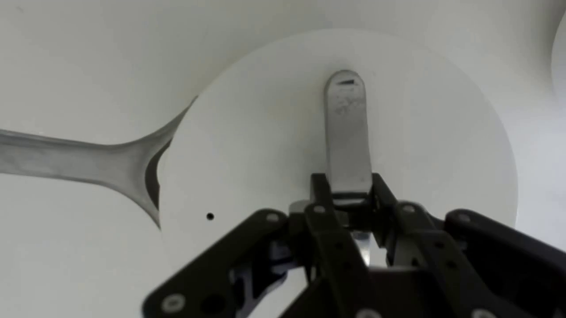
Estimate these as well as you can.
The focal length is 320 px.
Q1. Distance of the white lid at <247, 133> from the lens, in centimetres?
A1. 17.6 centimetres

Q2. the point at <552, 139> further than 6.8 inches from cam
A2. yes

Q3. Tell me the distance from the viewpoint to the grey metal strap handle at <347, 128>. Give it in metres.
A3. 0.158 metres

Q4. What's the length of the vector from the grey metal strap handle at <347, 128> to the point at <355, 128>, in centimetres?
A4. 0.4 centimetres

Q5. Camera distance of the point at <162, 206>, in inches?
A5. 7.1 inches

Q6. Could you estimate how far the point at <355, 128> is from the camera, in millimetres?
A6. 158 millimetres

